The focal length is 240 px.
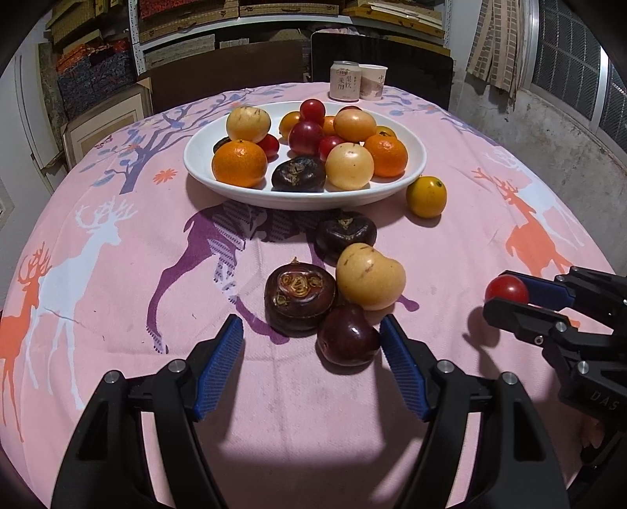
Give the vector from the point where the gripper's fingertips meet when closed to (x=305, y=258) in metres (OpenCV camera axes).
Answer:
(-0.003, -0.035, 0.036)

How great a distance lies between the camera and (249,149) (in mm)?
176

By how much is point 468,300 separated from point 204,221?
215 mm

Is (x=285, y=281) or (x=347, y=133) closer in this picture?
(x=285, y=281)

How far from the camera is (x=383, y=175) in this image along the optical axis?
208 mm

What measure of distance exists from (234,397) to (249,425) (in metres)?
0.017

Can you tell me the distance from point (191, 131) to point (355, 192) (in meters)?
0.334

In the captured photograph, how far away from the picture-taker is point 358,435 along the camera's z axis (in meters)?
0.095

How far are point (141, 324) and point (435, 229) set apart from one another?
0.238 metres

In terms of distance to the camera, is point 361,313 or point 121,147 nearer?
point 361,313

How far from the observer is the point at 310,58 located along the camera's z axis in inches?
38.56

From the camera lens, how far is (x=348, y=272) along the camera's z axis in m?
0.122

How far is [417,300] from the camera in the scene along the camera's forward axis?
5.72 inches

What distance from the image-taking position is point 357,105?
1.368 feet

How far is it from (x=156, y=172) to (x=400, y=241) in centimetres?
28.8

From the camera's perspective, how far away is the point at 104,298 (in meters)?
0.136

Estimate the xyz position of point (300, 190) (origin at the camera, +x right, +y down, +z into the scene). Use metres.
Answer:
(-0.007, -0.051, 0.178)

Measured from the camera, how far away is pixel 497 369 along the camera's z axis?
0.107 metres

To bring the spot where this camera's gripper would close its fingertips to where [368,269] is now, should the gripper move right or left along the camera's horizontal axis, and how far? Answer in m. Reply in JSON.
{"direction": "right", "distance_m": 0.030}

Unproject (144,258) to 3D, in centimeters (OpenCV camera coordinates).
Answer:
(-13.5, 0.0, 16.4)

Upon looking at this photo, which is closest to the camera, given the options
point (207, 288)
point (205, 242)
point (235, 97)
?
point (207, 288)

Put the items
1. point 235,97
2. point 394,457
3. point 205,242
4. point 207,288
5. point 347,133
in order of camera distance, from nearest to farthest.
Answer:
1. point 394,457
2. point 207,288
3. point 205,242
4. point 347,133
5. point 235,97

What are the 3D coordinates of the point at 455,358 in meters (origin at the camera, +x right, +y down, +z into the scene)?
(0.088, 0.061, 0.117)

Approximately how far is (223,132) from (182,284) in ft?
0.696

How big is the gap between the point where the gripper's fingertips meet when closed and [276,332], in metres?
0.021

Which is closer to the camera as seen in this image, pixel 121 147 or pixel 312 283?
pixel 312 283

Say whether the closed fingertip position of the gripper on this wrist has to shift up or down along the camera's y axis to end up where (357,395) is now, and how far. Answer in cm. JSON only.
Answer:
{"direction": "down", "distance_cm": 3.7}
